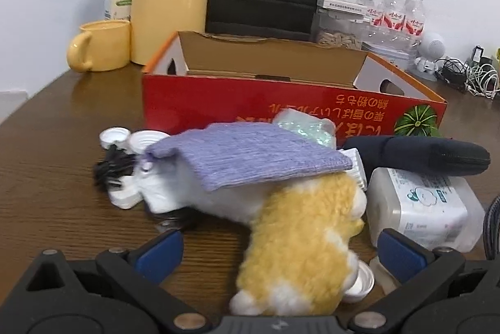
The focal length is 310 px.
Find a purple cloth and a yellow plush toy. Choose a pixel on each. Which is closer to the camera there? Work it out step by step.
Purple cloth: pixel (253, 156), depth ≈ 15.6 cm
Yellow plush toy: pixel (303, 251), depth ≈ 13.5 cm
Comparison: 13.5 < 15.6
Answer: yellow plush toy
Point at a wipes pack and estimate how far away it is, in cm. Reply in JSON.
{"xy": [422, 210], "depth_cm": 18.8}
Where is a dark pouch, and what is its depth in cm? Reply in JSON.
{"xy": [418, 154], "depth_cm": 20.9}
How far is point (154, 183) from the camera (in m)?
0.208
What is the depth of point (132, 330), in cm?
5.2
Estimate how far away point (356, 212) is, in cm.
17.4
